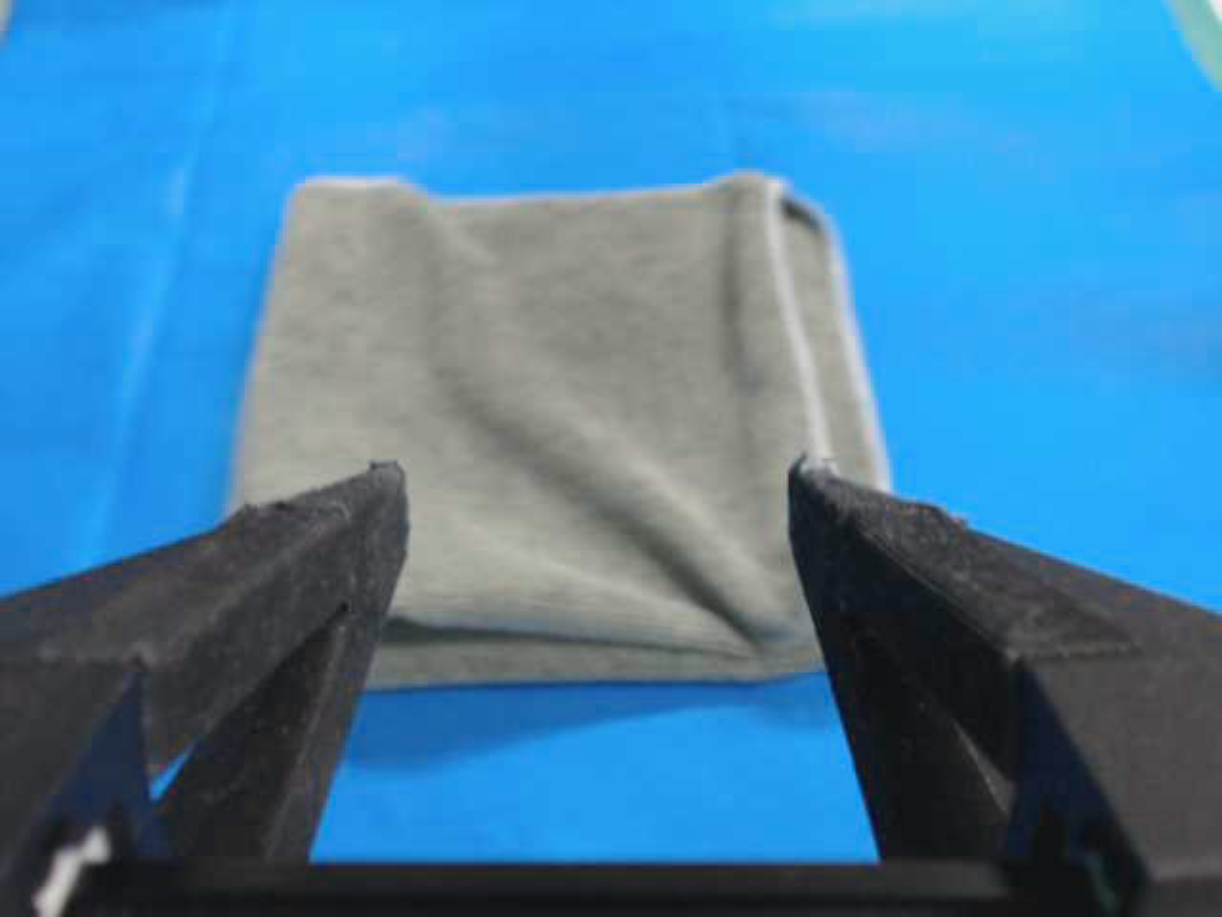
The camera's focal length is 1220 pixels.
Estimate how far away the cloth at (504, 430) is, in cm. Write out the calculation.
True size ≈ 23.4 cm
Edges: (246, 434), (874, 425)
Size in pixels = √((874 − 246)² + (434 − 425)²) = 628 px
Depth = focal length × true size ÷ size in pixels = 1220 × 23.4 ÷ 628 = 45.5 cm
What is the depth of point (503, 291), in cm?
51.0
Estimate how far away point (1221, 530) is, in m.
0.424
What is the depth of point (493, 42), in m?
0.658
